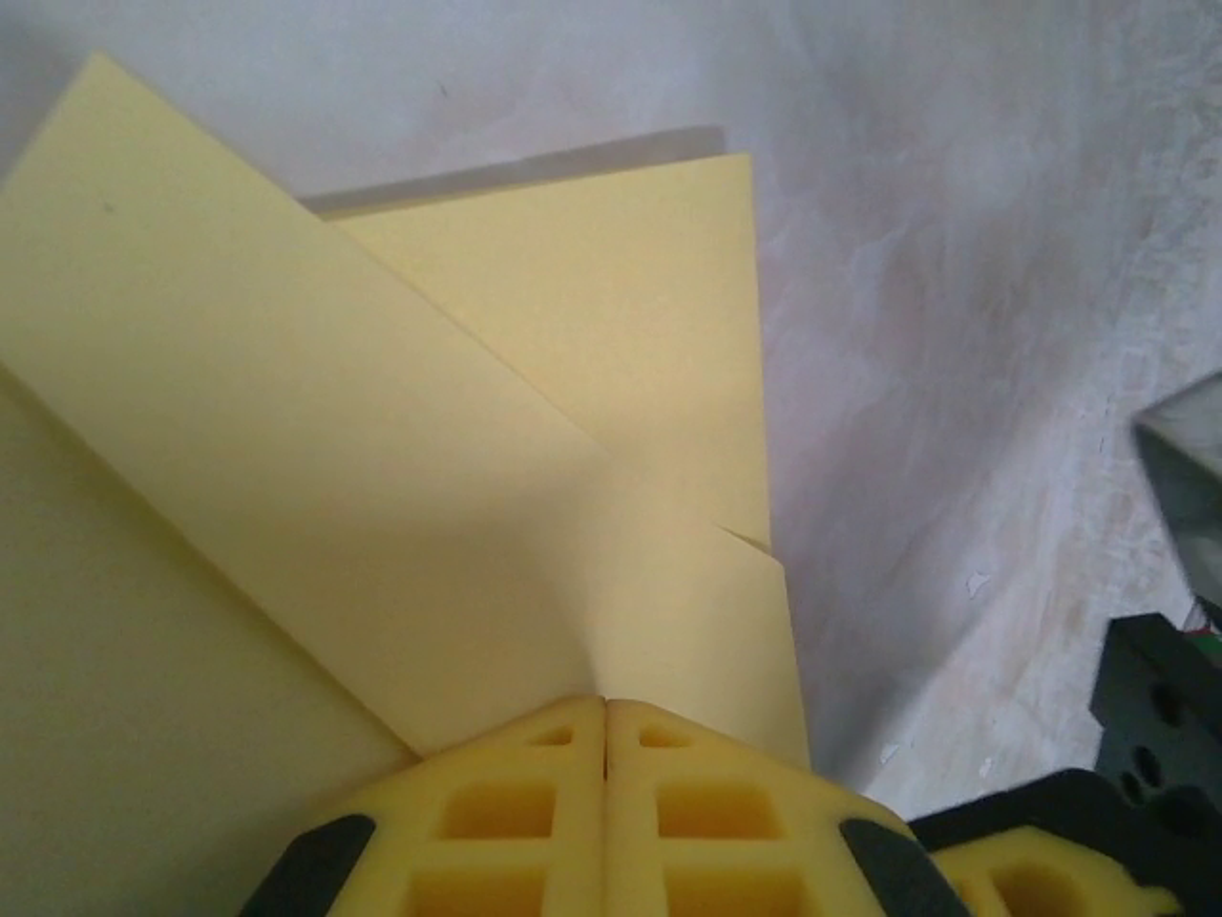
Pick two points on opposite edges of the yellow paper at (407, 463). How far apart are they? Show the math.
Physical size ≈ 3.2 cm
Endpoints: (283, 627), (490, 355)
Apparent size = √((490 − 283)² + (627 − 355)²) = 342 px
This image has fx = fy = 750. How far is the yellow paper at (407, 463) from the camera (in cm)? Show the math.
Distance from the camera = focal length × physical size ÷ apparent size = 750 × 3.2 ÷ 342 = 7.0 cm
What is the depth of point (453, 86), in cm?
6.9
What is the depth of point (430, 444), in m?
0.07
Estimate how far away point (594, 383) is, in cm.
8.7
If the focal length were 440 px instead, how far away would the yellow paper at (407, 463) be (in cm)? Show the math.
Distance from the camera = focal length × physical size ÷ apparent size = 440 × 3.2 ÷ 342 = 4.1 cm
